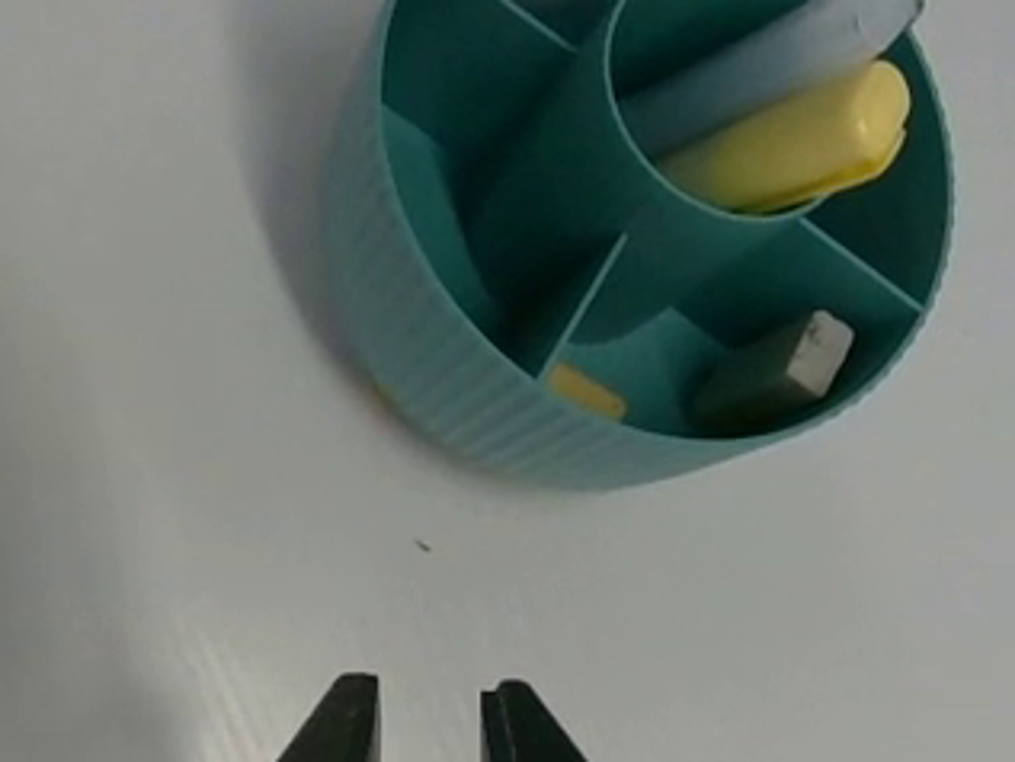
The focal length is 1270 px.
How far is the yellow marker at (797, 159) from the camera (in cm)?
26.9
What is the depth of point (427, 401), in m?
0.318
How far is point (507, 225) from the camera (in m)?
0.321
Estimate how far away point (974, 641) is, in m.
0.406
